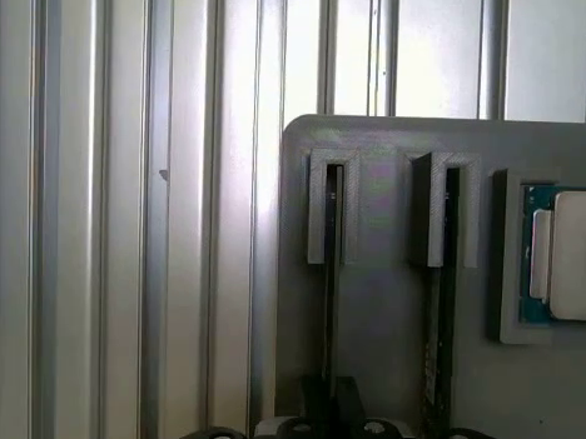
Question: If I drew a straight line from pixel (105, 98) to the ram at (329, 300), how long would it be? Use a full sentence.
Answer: Measured in 3D, the distance from pixel (105, 98) to the ram at (329, 300) is 4.3 inches.

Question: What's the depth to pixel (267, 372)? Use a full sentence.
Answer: Pixel (267, 372) sits 7.0 inches from the camera.

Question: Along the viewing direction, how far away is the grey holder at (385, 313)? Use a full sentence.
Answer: The grey holder at (385, 313) lies at roughly 6.7 inches from the camera.

